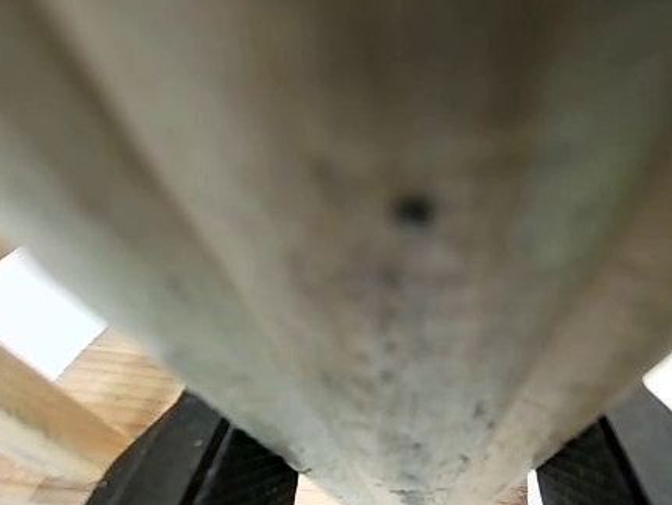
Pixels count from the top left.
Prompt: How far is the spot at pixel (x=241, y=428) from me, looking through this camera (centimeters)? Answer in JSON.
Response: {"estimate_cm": 6.6}

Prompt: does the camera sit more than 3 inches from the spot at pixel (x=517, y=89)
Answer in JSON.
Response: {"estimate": false}

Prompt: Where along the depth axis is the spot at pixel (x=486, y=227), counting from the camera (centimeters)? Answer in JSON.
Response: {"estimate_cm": 3.7}

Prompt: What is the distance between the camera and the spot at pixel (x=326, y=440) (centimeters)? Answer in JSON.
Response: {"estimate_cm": 6.4}

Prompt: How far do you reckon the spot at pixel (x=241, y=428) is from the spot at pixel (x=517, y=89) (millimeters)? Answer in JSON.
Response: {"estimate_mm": 56}

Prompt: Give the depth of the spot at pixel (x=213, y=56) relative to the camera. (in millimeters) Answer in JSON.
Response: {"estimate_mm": 34}

